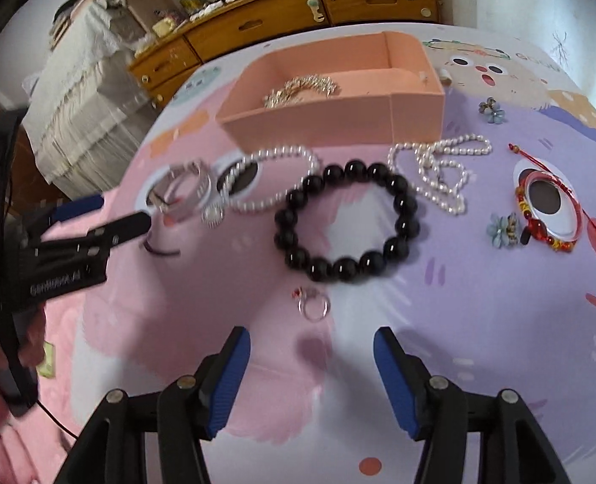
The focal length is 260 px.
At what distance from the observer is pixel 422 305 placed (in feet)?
0.41

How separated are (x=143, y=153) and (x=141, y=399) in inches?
14.54

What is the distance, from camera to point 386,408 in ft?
0.36

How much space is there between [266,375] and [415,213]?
0.14 m

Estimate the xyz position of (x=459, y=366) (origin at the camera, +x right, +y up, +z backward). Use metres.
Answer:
(0.085, -0.064, -0.106)

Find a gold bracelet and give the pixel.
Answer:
(301, 85)

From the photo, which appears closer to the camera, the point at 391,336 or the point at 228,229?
the point at 391,336

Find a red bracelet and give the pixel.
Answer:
[550, 210]

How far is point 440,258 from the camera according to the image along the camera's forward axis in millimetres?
133

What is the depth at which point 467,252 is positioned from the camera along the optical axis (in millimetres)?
129

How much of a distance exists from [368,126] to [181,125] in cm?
27.0

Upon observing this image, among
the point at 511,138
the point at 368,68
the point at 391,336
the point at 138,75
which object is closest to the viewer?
the point at 391,336

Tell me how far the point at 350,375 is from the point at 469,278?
0.09 m

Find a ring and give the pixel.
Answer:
[314, 307]

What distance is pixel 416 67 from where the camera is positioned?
0.19 metres

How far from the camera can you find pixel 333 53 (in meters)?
0.22

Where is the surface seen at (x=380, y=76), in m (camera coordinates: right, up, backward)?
(0.081, 0.174, -0.219)

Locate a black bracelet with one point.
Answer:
(347,222)

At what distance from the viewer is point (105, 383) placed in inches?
7.16

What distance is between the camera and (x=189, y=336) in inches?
6.61

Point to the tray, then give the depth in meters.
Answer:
(332, 112), 0.163 meters

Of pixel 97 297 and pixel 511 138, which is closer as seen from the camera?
pixel 511 138
